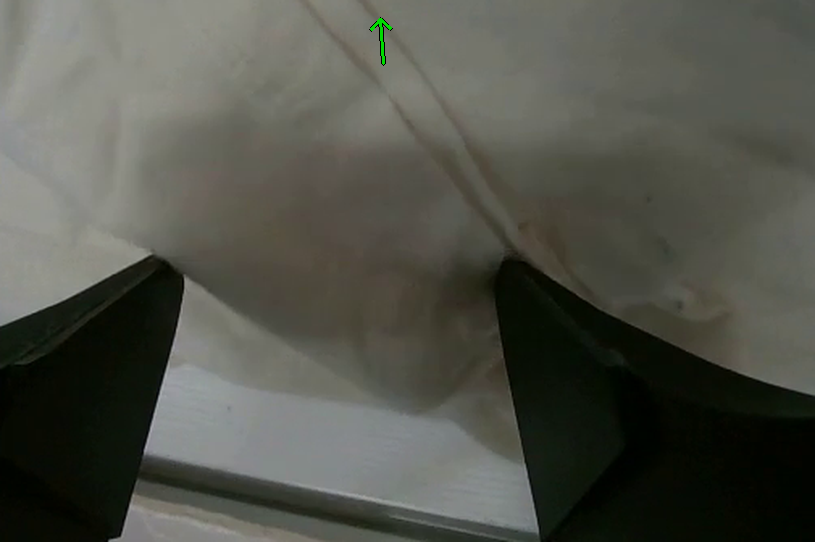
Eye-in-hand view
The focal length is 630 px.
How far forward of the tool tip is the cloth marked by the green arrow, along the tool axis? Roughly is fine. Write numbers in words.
three centimetres

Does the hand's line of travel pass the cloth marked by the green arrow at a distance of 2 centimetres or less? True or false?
false

